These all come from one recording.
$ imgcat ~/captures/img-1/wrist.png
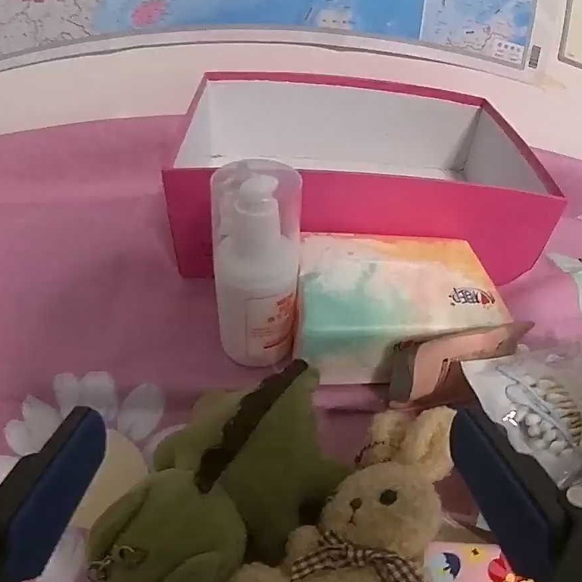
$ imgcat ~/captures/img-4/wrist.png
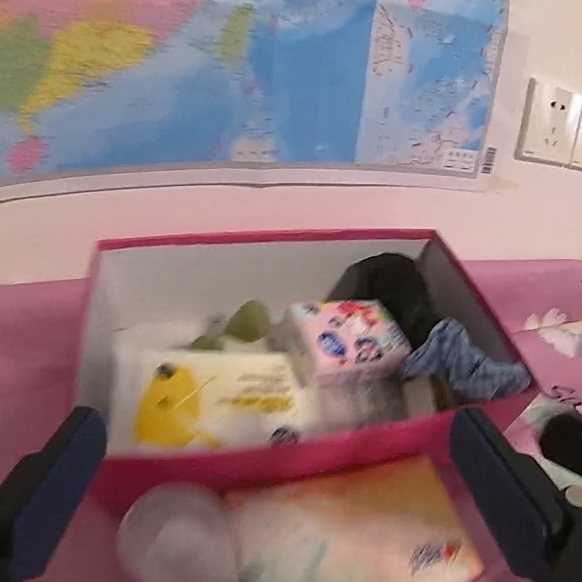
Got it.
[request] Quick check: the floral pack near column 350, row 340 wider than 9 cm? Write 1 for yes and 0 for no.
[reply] 0
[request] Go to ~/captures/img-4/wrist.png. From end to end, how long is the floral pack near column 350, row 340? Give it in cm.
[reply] About 8.2 cm.
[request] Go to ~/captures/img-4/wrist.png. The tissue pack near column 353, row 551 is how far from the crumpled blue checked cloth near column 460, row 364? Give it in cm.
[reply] I'd say 11.9 cm.
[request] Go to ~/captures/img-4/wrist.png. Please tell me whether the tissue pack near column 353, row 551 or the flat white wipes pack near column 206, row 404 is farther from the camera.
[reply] The flat white wipes pack is the farther one.
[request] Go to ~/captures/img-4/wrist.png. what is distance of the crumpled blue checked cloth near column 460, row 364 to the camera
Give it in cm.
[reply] Roughly 21.9 cm from the viewpoint.
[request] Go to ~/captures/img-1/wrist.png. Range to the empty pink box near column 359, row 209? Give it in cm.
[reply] It's 24.8 cm away.
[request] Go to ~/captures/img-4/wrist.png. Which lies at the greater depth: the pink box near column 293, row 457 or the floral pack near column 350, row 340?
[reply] The floral pack.
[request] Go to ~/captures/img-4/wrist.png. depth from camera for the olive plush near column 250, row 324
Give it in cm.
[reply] I'd estimate 27.4 cm.
